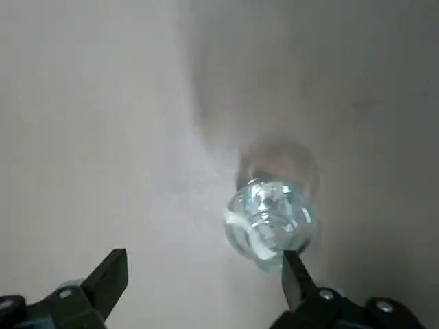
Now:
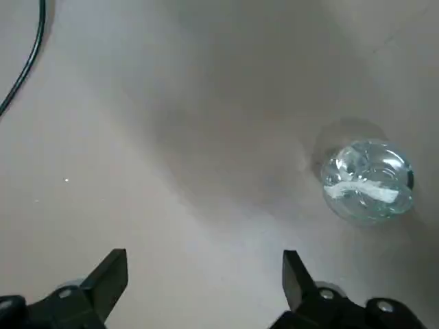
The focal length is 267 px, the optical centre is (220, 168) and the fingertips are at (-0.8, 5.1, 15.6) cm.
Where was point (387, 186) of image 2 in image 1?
[270, 243]
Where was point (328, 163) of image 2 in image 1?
[249, 185]
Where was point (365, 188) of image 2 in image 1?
[250, 235]
